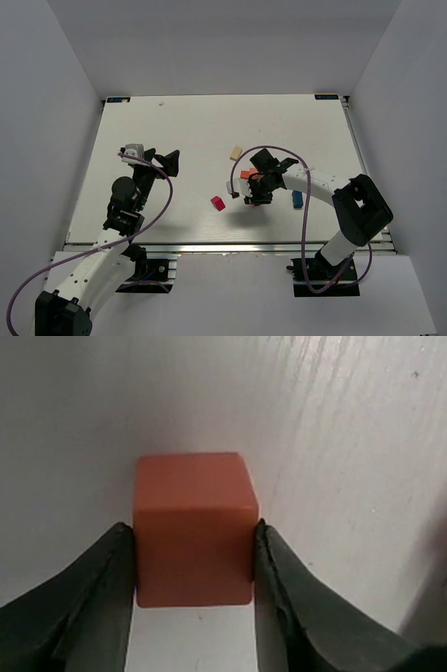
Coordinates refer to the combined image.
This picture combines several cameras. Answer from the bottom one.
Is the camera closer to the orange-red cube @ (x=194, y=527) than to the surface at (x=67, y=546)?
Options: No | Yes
Yes
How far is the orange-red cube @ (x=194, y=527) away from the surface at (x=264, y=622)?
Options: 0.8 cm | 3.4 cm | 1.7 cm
3.4 cm
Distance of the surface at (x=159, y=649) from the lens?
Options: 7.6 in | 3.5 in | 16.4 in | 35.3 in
7.6 in
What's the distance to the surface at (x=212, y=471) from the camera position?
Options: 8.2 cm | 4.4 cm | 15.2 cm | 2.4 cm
15.2 cm
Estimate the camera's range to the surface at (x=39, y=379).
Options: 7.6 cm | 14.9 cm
14.9 cm
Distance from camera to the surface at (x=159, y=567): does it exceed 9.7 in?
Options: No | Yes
No
